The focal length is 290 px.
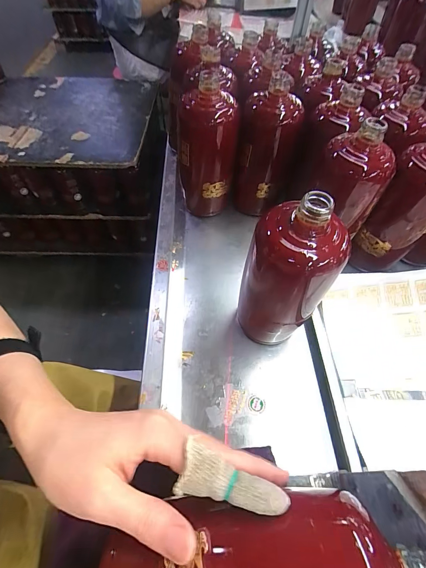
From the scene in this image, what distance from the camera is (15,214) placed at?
3.378 feet

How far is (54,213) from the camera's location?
1.048 meters

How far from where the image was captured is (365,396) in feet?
1.076

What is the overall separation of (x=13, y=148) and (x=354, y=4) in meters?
1.324

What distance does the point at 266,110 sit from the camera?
373mm

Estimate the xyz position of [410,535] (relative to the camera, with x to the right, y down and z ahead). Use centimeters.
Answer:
(12.6, 16.1, 18.5)

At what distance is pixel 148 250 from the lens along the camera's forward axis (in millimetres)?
1229

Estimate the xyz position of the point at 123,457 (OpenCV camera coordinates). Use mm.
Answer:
(-55, 108, 180)

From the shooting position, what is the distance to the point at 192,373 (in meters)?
0.334

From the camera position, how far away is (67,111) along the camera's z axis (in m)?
1.070

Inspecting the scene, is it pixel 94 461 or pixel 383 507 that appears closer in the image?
pixel 94 461

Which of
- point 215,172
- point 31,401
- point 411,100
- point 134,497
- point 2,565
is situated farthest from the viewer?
point 215,172

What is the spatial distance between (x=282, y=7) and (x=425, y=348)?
1467 millimetres

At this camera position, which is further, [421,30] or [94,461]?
[421,30]

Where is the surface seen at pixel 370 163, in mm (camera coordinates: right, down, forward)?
(172, -131, 317)

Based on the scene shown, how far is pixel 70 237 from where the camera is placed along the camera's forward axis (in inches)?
47.69

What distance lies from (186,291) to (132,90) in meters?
1.097

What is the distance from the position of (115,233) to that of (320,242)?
108.9 cm

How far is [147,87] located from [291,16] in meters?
0.680

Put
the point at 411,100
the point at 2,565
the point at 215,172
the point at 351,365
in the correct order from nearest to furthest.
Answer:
the point at 2,565, the point at 351,365, the point at 411,100, the point at 215,172

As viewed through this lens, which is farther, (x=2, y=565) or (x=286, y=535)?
(x=2, y=565)

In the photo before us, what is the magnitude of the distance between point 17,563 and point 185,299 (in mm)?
292

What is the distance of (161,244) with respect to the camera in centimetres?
43.5
